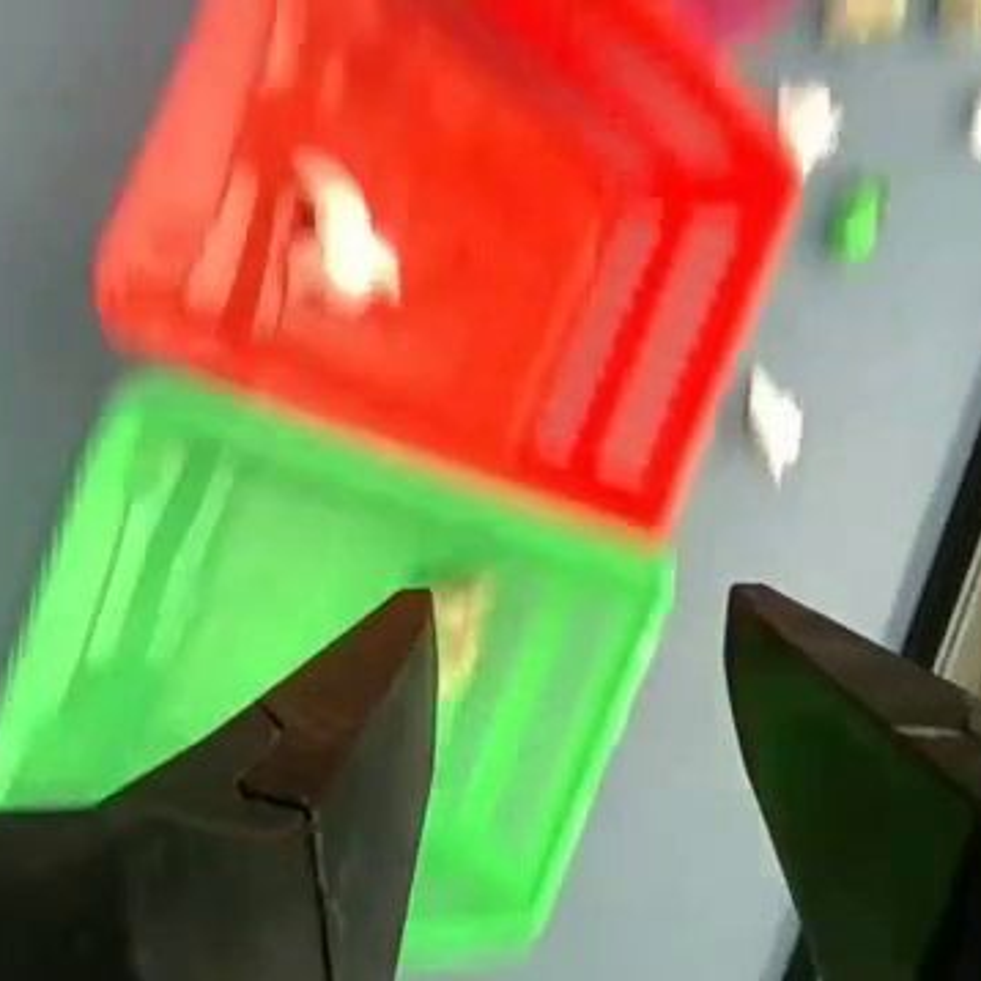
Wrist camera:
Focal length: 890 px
how far is the red basket seen at x=439, y=234 in front of gripper along the direction its pointing
[a] 23.3 centimeters
[b] 55.1 centimeters
[c] 35.8 centimeters
[d] 15.1 centimeters
=> [d] 15.1 centimeters
What is the lateral distance, with direction, from the gripper tips to the red basket seen at x=439, y=234?
[a] 2.4 centimeters to the right
[b] 2.4 centimeters to the left
=> [b] 2.4 centimeters to the left
